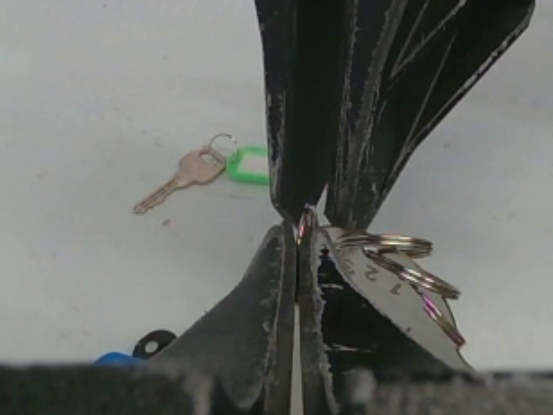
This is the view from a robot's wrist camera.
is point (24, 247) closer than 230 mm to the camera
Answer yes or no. No
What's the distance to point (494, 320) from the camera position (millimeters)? 286 mm
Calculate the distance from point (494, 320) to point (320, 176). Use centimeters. 14.9 cm
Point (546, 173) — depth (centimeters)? 32.8 cm
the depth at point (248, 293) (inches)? 4.2 in
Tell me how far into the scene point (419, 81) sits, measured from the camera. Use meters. 0.165 m
